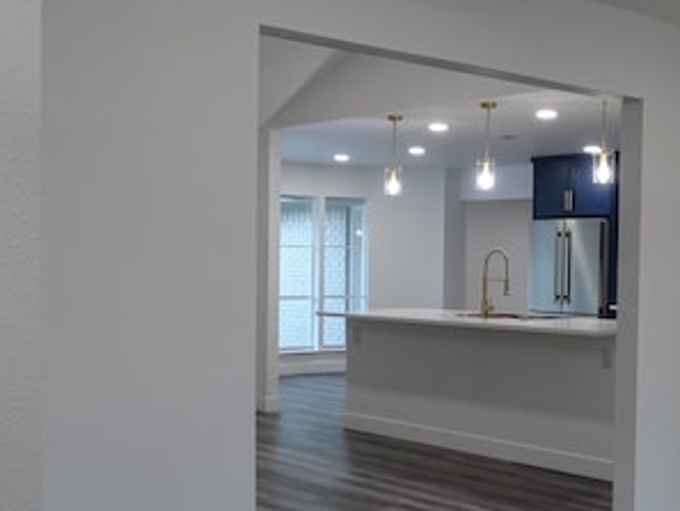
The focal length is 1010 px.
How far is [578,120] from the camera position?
8156 millimetres

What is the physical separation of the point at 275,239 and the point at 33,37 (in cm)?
733

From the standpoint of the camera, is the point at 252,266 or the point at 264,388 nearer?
the point at 252,266

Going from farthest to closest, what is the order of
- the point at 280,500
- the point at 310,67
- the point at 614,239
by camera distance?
1. the point at 614,239
2. the point at 310,67
3. the point at 280,500

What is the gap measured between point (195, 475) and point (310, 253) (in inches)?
370

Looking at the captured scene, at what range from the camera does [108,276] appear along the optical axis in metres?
3.02

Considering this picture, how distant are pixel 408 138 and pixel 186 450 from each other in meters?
6.74

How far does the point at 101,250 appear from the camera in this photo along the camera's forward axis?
9.85ft

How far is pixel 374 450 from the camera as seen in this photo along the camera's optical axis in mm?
7234

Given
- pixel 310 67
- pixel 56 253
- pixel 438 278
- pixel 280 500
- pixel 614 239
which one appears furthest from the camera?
pixel 438 278

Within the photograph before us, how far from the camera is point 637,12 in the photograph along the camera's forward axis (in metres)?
4.63

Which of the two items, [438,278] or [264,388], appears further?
[438,278]

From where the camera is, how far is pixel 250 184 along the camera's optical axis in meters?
3.32

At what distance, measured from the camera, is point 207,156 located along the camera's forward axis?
3.21 m

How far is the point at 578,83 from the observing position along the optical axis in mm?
4376

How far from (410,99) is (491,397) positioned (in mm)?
2215

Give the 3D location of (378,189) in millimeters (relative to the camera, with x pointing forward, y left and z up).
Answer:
(12685, -497, 829)

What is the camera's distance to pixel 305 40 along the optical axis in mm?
3569

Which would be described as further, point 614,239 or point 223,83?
point 614,239

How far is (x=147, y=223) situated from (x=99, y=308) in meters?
0.29

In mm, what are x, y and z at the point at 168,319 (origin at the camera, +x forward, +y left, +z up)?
(3138, 525, -199)

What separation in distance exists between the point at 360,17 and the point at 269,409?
575 cm

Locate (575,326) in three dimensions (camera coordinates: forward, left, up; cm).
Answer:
(661, -157, -47)
